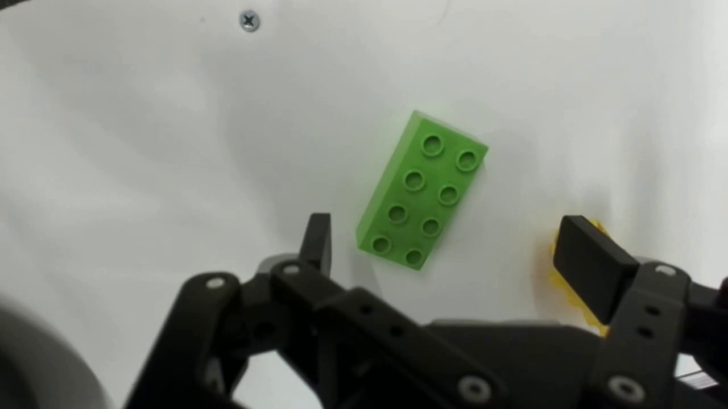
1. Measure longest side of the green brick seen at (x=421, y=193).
6.5 cm
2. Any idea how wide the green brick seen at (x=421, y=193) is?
3.6 cm
